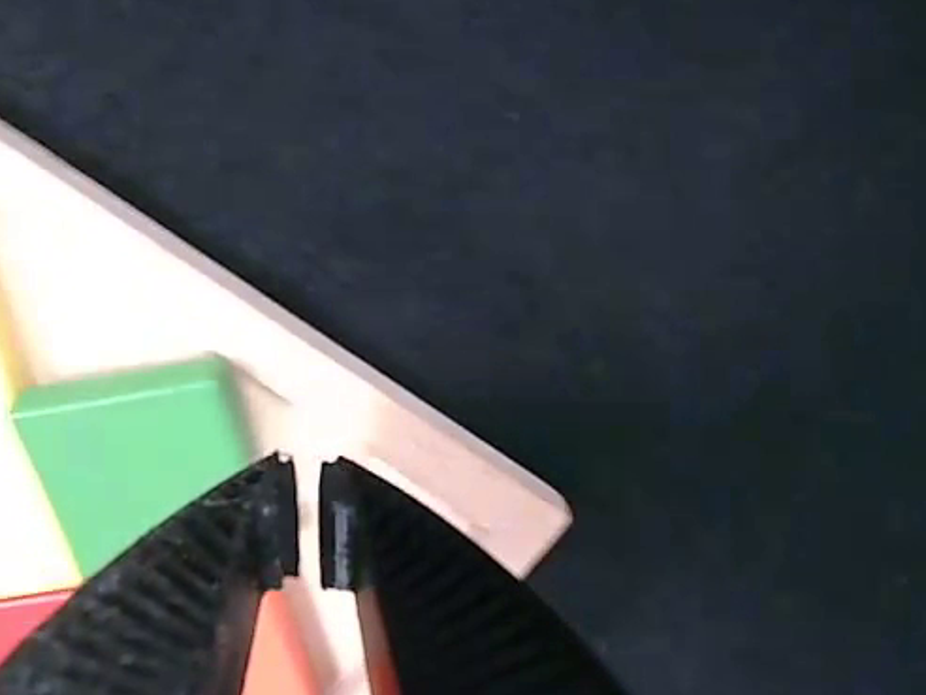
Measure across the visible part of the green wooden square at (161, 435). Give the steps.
Real size ~ 3.8 cm
Edge pixels: (44, 488), (242, 399)
Size in pixels = sqrt((242 - 44)**2 + (488 - 399)**2) = 217 px
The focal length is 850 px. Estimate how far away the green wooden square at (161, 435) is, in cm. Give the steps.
Depth = focal length * real size / size in pixels = 850 * 3.8 / 217 = 14.9 cm
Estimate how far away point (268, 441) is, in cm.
14.9
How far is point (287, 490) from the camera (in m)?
0.125
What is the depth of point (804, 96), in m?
0.133
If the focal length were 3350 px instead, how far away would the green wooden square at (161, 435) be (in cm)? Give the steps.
Depth = focal length * real size / size in pixels = 3350 * 3.8 / 217 = 58.7 cm
